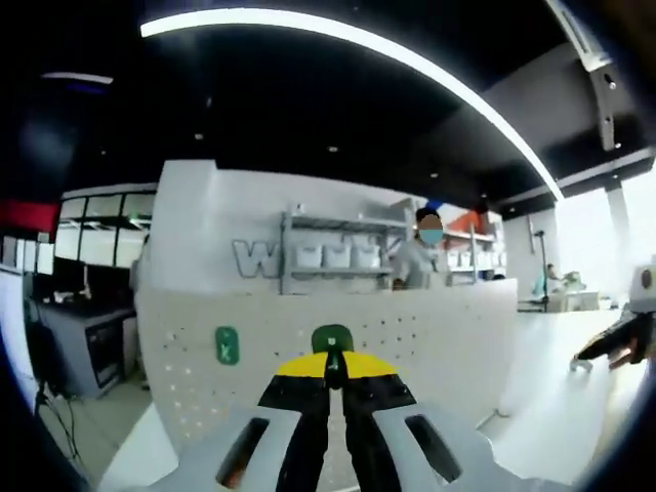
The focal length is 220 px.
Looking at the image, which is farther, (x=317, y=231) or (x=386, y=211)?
(x=386, y=211)

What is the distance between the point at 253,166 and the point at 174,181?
3.487 ft

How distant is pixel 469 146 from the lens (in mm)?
2179

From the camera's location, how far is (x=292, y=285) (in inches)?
102.10

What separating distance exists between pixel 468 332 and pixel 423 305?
0.133 m

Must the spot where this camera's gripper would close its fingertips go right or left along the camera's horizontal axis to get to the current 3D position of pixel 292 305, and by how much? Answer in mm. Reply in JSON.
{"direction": "left", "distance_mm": 38}

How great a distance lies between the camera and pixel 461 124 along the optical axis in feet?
6.048

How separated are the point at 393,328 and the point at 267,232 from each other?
2564 millimetres

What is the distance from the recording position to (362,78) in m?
1.408

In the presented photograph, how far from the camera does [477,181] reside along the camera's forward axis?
298.1 centimetres

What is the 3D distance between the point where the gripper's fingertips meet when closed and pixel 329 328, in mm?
6

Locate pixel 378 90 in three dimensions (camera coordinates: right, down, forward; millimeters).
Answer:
(428, -1429, 1538)

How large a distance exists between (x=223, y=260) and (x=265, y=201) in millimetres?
925

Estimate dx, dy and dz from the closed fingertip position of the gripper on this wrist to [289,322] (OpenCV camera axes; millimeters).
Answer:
(-41, 26, 94)

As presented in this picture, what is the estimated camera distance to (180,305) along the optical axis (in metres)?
0.183

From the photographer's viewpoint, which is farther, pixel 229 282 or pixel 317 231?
pixel 317 231

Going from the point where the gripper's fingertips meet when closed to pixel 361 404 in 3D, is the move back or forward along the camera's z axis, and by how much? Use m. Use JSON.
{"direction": "back", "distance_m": 0.067}

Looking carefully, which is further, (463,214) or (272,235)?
(463,214)

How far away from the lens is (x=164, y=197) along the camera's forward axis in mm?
2016

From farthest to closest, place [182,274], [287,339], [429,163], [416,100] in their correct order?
1. [429,163]
2. [182,274]
3. [416,100]
4. [287,339]

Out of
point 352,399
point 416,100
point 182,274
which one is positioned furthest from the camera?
point 182,274

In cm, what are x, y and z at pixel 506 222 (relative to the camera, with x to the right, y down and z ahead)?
(444.6, -68.8, 415.3)

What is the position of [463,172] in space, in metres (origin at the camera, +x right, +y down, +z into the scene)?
(2.059, -1.200, 2.771)

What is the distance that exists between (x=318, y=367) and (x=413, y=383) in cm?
25.1

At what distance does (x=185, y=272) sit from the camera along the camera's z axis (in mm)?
2032

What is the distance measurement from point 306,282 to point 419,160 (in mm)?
2184

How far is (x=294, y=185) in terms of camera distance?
9.320 ft
